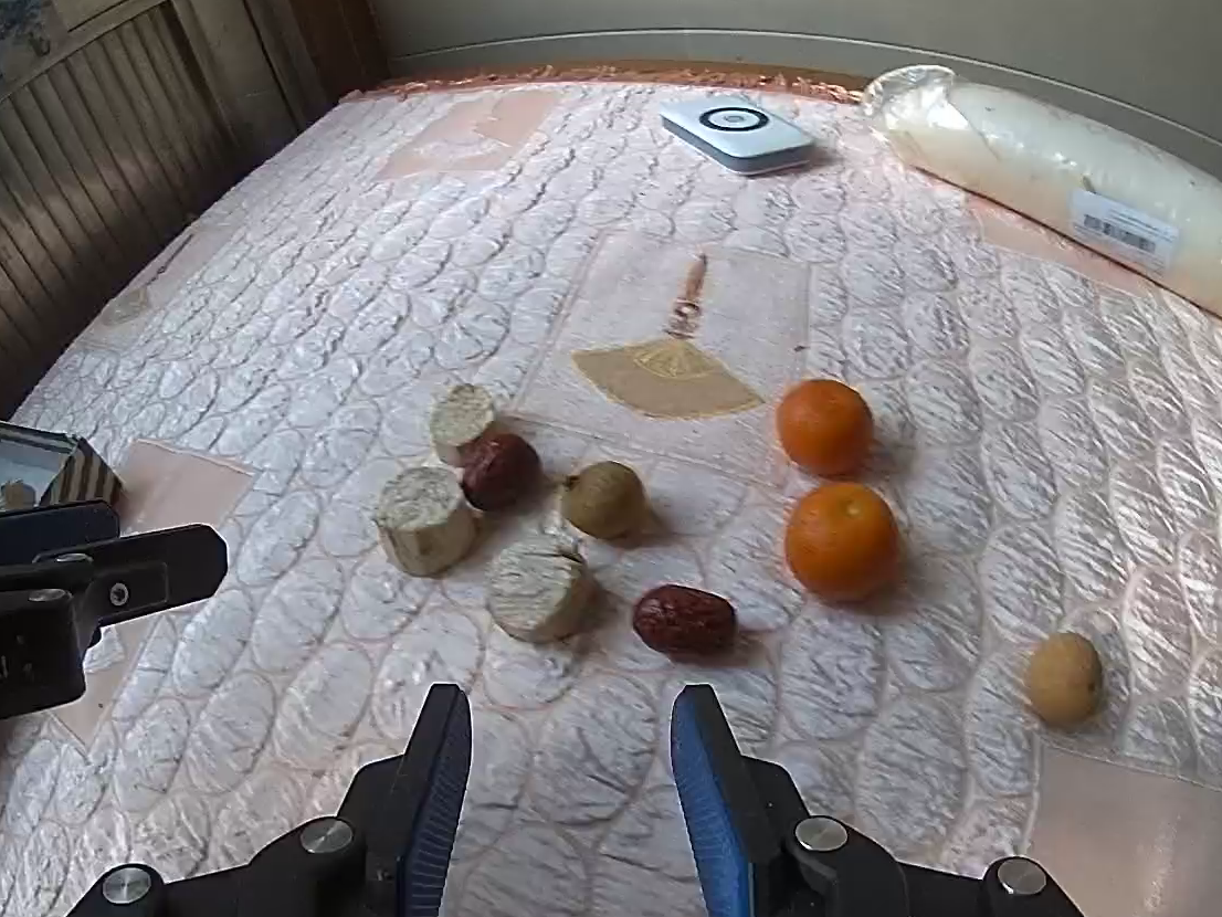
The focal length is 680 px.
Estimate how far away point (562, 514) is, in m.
0.227
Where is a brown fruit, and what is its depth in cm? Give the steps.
Pixel: (673, 619)
Edge pixels: (632, 620), (735, 620)
Size in the image = 735 - 632 = 103 px
Real size ≈ 2.8 cm
Depth = focal length * real size / size in the image = 680 * 2.8 / 103 = 18.5 cm
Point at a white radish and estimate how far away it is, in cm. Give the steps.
Pixel: (428, 524)
Edge pixels: (382, 542), (464, 499)
Size in the image = sqrt((464 - 382)^2 + (542 - 499)^2) = 93 px
Real size ≈ 3.0 cm
Depth = focal length * real size / size in the image = 680 * 3.0 / 93 = 21.9 cm
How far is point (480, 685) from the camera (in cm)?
19.8
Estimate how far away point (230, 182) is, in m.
0.608
